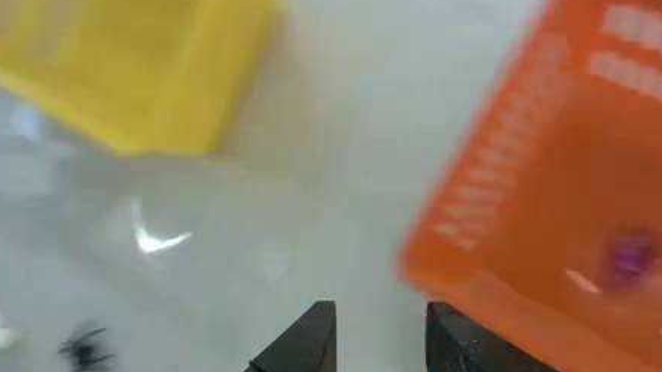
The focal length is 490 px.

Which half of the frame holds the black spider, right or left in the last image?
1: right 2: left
2: left
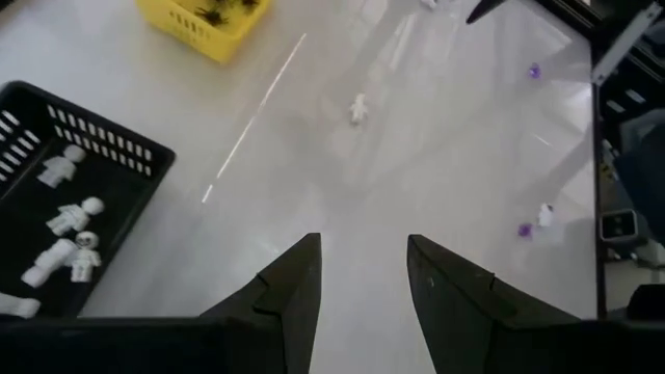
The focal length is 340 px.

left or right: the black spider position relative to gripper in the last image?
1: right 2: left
2: left
